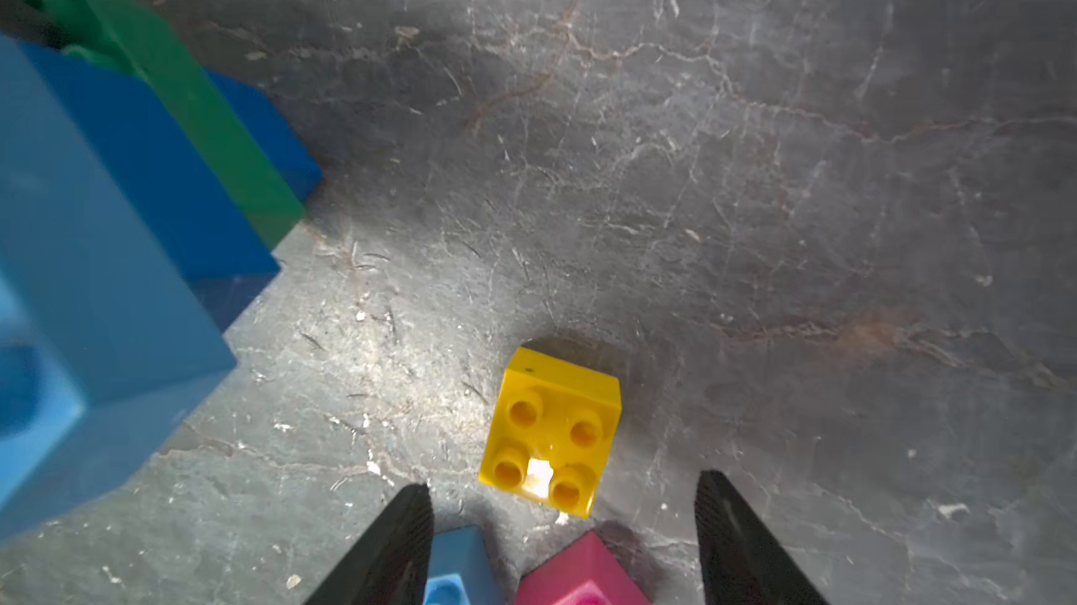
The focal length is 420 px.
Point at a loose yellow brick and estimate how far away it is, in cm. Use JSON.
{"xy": [552, 429], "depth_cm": 10.9}
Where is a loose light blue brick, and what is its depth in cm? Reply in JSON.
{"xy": [459, 596], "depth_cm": 12.1}
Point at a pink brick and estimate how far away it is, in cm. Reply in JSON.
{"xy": [581, 602], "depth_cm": 11.6}
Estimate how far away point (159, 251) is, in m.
0.06
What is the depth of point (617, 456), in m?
0.13
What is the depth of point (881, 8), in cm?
10.4
